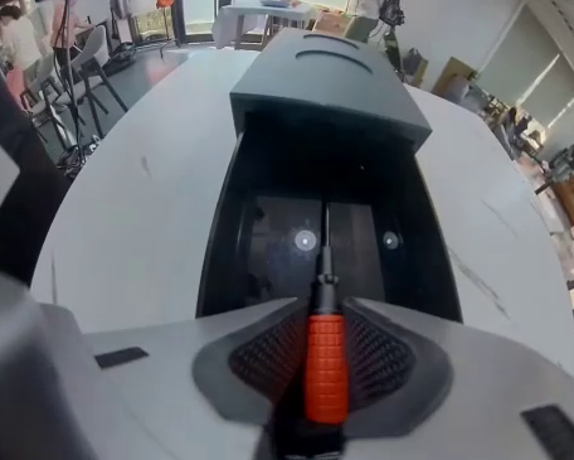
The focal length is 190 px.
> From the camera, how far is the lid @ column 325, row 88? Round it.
It's 12 cm away.
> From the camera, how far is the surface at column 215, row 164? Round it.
It's 17 cm away.
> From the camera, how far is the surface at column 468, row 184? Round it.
It's 18 cm away.
